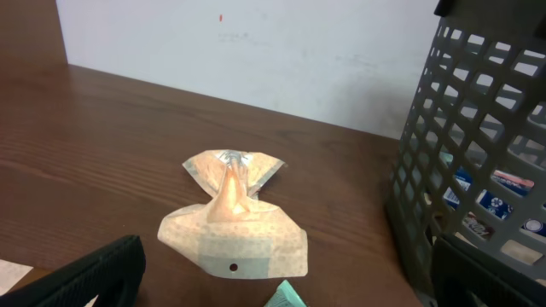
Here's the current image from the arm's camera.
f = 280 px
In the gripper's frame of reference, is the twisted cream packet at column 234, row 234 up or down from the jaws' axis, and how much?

Down 10.9 centimeters

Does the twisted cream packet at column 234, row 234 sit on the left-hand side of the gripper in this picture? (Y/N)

Y

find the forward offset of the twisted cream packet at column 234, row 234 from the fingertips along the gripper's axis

Approx. 12.8 centimeters

